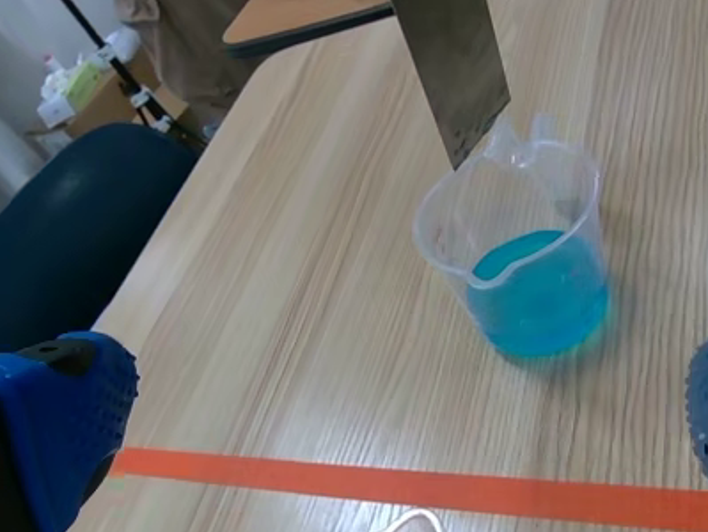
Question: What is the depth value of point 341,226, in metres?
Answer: About 0.546 metres from the camera.

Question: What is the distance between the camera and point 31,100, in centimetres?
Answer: The camera is 240.9 centimetres from point 31,100.

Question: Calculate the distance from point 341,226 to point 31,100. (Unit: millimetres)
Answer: Straight line: 2217 millimetres.

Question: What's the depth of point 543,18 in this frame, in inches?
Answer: 24.7 inches, roughly.

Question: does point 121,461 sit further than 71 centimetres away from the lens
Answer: No.

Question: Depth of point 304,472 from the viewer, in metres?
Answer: 0.394 metres.

